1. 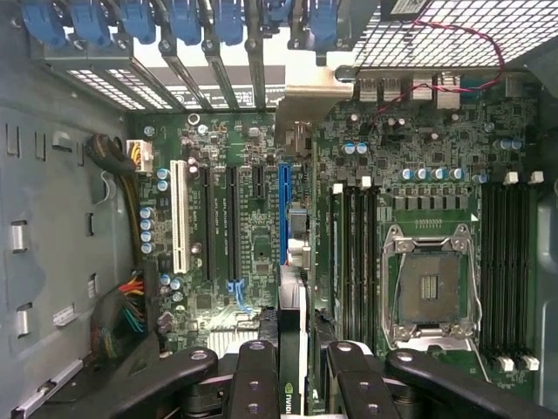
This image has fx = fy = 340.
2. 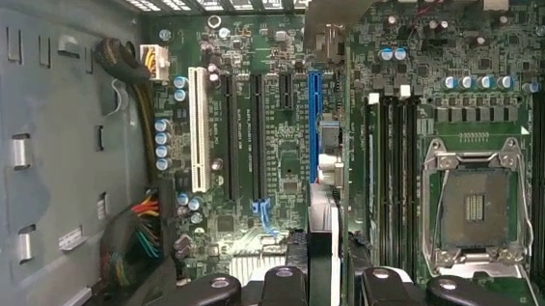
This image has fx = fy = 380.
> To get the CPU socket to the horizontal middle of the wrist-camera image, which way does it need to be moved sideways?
Left
